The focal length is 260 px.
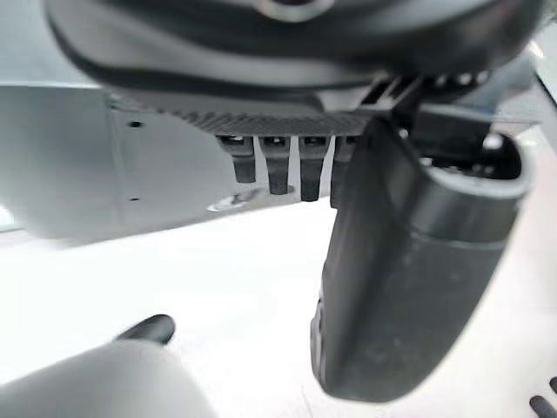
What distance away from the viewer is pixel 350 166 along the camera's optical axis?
0.263ft

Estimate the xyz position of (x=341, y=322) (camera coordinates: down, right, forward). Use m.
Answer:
(0.032, 0.015, 0.081)

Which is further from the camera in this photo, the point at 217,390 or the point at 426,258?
the point at 217,390

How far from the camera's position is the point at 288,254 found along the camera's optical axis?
71.9 cm

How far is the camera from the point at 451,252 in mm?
60

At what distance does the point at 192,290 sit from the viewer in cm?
56.7

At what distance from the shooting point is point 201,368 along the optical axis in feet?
1.711

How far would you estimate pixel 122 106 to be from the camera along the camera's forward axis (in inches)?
9.21

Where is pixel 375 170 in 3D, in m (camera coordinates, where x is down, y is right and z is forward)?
(-0.012, 0.021, 0.069)

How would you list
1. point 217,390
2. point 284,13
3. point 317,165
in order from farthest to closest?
point 217,390 → point 317,165 → point 284,13

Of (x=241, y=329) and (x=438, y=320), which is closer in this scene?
(x=438, y=320)

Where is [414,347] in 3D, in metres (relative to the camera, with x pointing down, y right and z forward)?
(0.035, 0.033, 0.073)

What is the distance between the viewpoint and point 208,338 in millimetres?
548

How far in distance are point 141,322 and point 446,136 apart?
1.906 ft

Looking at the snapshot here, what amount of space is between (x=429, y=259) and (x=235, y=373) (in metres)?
0.596

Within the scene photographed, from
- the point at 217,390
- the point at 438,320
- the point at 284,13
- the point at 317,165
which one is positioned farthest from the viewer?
the point at 217,390

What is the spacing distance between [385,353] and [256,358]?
579mm

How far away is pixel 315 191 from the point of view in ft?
0.496

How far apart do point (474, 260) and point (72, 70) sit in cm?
28.1

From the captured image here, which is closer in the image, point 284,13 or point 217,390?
point 284,13

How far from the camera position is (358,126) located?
7.6 cm

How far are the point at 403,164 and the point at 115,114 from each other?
26.9 cm

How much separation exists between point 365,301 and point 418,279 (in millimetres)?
15
